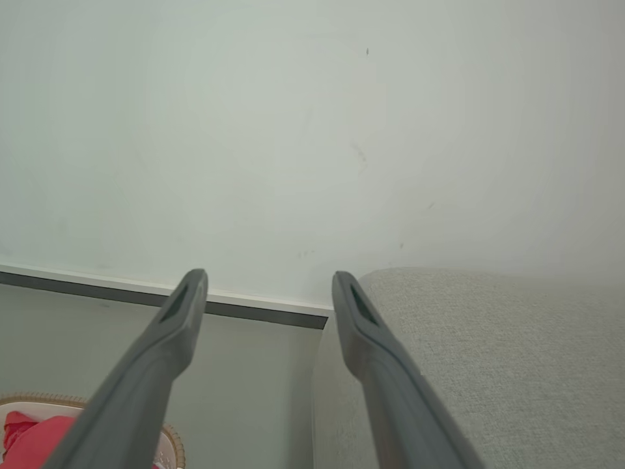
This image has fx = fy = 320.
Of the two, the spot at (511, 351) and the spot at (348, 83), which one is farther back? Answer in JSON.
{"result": "spot at (348, 83)"}
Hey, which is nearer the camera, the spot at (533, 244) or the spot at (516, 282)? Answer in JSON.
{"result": "spot at (516, 282)"}
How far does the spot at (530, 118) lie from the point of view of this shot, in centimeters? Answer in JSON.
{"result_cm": 59.4}
